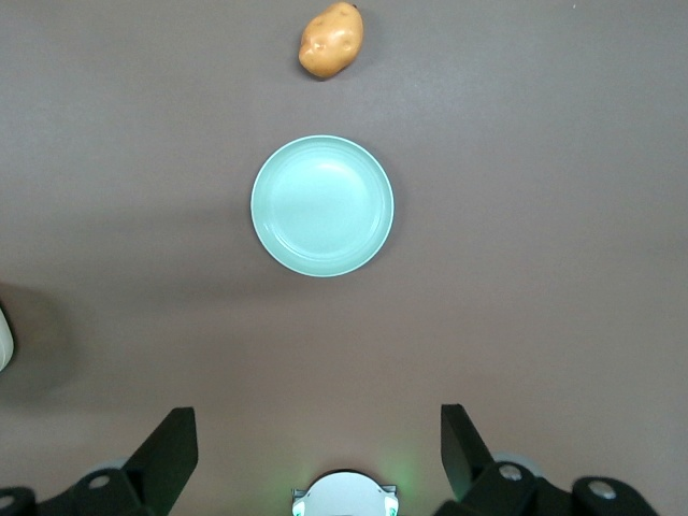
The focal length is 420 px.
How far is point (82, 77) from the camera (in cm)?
54.4
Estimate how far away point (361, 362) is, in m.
0.667
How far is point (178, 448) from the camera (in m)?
0.124
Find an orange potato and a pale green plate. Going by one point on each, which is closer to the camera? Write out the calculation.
Orange potato: pixel (331, 41), depth ≈ 49.2 cm
Pale green plate: pixel (323, 205), depth ≈ 58.9 cm
Compare the depths: 49.2 < 58.9
Answer: orange potato
